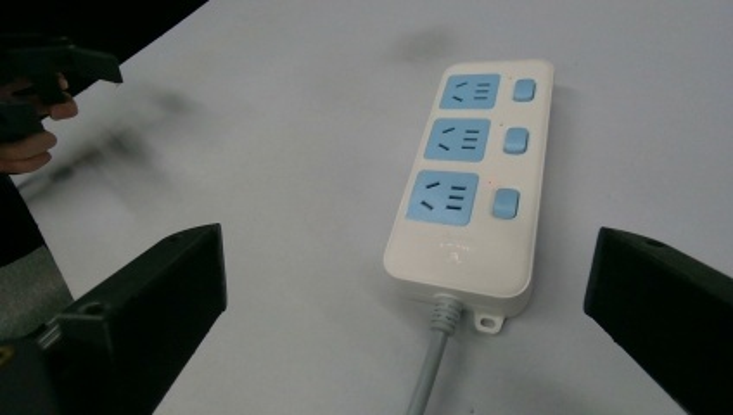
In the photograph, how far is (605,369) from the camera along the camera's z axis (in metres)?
0.16

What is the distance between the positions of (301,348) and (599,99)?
24.2 cm

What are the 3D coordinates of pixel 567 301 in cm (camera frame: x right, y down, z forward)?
(9.8, 4.6, 18.1)

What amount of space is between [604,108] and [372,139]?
0.15 metres

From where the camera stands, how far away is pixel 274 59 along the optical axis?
402mm

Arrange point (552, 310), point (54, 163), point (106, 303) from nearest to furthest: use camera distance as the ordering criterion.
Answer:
point (106, 303), point (552, 310), point (54, 163)

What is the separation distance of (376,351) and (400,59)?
0.813 ft

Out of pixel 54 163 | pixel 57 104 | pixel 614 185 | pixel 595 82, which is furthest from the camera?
pixel 54 163

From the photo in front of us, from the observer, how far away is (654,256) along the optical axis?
7.4 cm

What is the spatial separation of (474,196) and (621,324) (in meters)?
0.12

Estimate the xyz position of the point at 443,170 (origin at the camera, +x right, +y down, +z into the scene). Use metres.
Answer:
(0.044, -0.021, 0.212)

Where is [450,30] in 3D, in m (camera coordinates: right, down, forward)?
(0.075, -0.158, 0.334)

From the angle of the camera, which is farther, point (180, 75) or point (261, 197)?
point (180, 75)

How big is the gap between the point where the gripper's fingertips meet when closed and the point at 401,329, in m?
0.10

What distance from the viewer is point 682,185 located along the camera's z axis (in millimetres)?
197

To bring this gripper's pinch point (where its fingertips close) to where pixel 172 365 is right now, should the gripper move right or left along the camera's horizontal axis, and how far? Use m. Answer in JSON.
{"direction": "left", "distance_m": 0.047}

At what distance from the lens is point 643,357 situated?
0.08 m

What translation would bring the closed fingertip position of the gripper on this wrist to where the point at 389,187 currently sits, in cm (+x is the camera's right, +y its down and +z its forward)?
(0.7, -2.0, 14.0)

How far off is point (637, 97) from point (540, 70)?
0.212ft

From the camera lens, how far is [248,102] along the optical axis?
0.37 m

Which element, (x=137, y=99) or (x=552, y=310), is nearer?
(x=552, y=310)

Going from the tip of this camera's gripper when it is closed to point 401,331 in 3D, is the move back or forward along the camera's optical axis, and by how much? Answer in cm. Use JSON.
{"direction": "forward", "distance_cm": 8.4}

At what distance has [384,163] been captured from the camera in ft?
0.88

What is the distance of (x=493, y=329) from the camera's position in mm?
180

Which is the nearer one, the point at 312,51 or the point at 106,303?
the point at 106,303

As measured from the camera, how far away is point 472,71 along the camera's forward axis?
252 millimetres

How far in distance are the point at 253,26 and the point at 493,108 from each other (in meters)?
0.36
